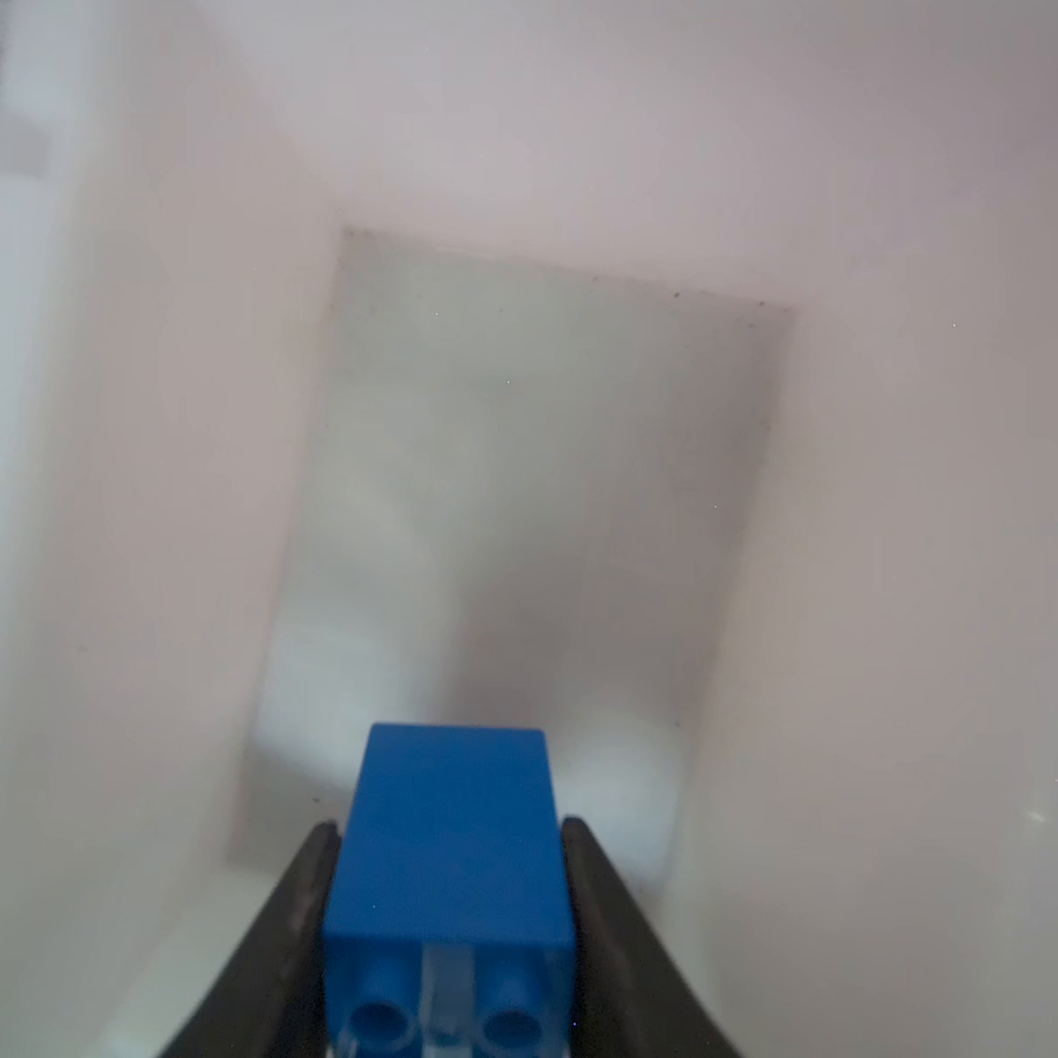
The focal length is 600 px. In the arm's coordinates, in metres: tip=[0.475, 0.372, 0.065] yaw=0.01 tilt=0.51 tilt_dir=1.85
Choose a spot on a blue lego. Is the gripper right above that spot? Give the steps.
Blue lego: pixel (450, 931)
Where the gripper would land: (439, 854)
Gap right in the image ≈ 0.004 m
Gap up in the image ≈ 0.003 m
Image right, in the arm's axes = (cos(yaw), sin(yaw)) = (cos(0.01), sin(0.01)) = (1.000, 0.010)
Image up, in the arm's axes = (-sin(yaw), cos(yaw)) = (-0.010, 1.000)
Move = gap right × image right + gap up × image up = 0.004 × (1.000, 0.010) + 0.003 × (-0.010, 1.000) = (0.004, 0.003) m
Target = tip + move = (0.475, 0.372) + (0.004, 0.003) = (0.479, 0.375) m
Distance to move = √(0.004² + 0.003²) = 0.005 m
Lined up (within 0.02 m)? 0.005 < 0.02, so yes
